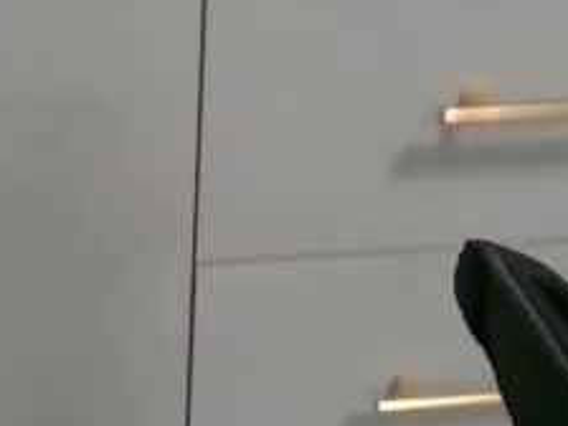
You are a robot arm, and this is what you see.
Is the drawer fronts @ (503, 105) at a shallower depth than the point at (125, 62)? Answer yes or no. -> no
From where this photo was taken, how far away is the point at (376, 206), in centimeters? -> about 51.5 cm
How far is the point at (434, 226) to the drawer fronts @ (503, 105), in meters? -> about 0.080 m
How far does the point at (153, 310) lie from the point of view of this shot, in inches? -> about 20.3 in
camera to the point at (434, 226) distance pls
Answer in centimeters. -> about 53.3 cm
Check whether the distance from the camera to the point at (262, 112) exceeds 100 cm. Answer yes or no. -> no
